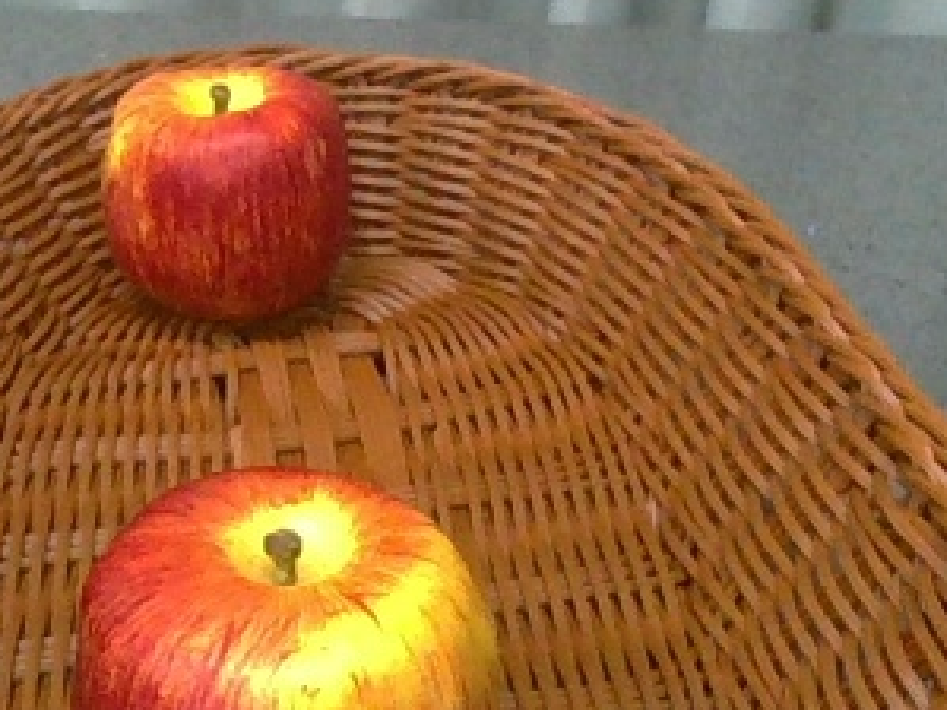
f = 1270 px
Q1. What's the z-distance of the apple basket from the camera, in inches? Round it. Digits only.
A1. 14

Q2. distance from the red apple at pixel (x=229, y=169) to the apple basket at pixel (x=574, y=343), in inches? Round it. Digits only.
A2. 4

